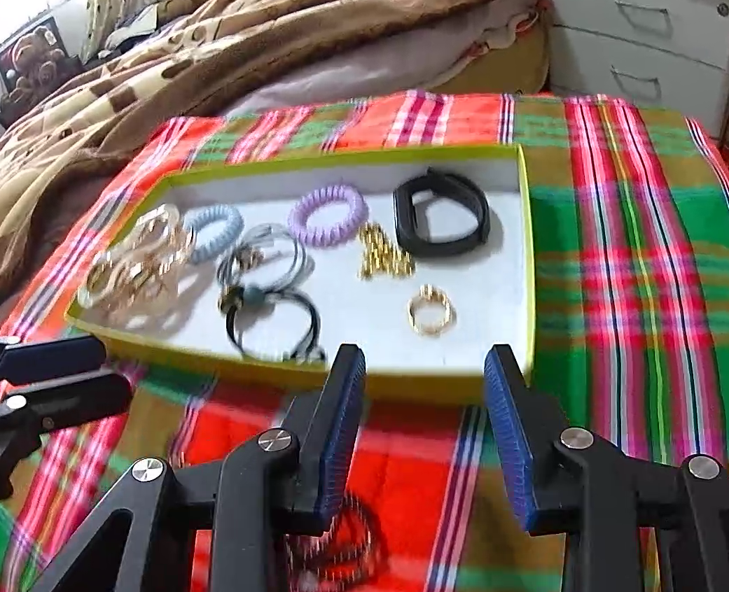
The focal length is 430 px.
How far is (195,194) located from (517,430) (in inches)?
12.37

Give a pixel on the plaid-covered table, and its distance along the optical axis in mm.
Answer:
(670, 271), 183 mm

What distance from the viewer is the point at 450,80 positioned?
2.188ft

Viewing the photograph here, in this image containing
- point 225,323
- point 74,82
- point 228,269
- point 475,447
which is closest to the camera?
point 475,447

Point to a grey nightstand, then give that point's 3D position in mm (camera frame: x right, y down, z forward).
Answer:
(649,26), at (487, -465, 518)

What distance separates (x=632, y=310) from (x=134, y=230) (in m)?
0.297

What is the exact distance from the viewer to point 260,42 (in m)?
0.558

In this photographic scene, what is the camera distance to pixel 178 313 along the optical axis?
0.254 metres

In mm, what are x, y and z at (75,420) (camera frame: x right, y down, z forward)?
(-108, 48, 129)

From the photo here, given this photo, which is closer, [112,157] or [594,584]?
[594,584]

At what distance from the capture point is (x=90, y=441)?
21.1 centimetres

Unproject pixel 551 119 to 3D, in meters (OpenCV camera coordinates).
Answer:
(0.143, -0.136, 0.291)

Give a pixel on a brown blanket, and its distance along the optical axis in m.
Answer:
[215,61], 0.541 m

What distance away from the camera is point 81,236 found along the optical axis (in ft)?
1.168

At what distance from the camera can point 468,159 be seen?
24.6cm

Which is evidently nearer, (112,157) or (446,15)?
(112,157)

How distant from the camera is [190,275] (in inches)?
10.78

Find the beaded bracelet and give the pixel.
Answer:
[348,551]

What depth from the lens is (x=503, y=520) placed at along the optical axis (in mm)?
143

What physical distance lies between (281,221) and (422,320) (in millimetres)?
131

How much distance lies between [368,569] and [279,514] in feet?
0.335
